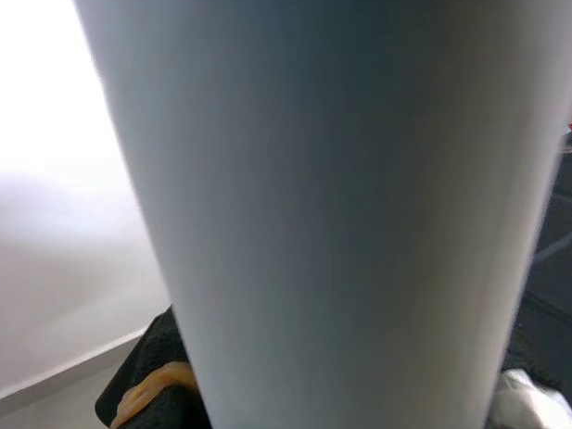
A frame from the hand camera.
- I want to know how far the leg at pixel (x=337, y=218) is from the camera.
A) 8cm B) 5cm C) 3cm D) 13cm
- B
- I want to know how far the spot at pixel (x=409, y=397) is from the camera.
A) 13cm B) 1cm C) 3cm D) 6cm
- D
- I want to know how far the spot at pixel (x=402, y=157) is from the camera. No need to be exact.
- 4cm.
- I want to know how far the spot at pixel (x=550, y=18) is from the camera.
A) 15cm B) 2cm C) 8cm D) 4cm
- D
